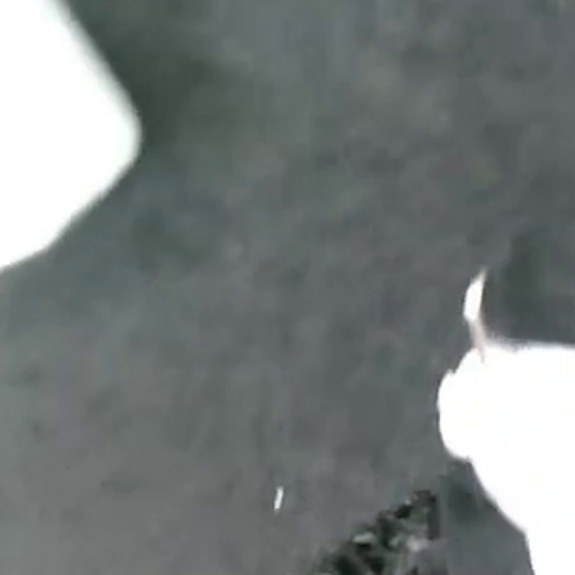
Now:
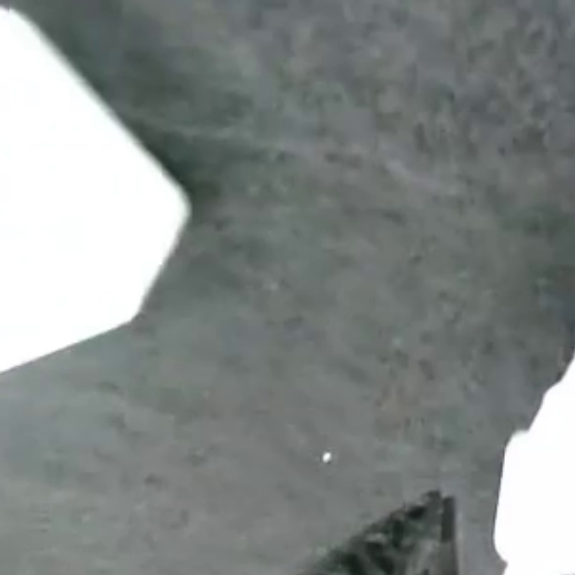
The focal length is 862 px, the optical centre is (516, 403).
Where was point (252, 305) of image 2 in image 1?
[204, 281]
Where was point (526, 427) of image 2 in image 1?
moved
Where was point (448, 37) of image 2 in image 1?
out of view
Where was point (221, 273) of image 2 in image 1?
[172, 235]
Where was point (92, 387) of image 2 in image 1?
[3, 384]
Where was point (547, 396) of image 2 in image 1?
moved
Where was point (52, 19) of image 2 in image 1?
out of view
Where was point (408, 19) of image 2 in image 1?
out of view
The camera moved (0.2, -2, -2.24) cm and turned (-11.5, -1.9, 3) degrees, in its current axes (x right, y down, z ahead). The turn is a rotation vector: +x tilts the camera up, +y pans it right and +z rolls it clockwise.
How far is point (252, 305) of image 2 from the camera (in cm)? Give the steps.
Same point in image 1: (204, 281)
Lens distortion: small
With the camera's turn undone = (204, 281) rotated by (11.5, 1.9, -3) degrees = (211, 116)
Shift in y = 116 - 305 = -189 px
Pixels from centre = 116 - 403 = -287 px
Depth = (focal length * move down - pixels from centre * move ahead) / shift = (862 * (-2) - (-287) * (-2.24)) / (-189) = (-1724 - 642.88) / (-189) = -2366.88 / (-189) = 12.5 cm
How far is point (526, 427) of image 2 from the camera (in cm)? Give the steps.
Same point in image 1: it moved, so can't triangulate
Depth by eye ≈ 14.3 cm
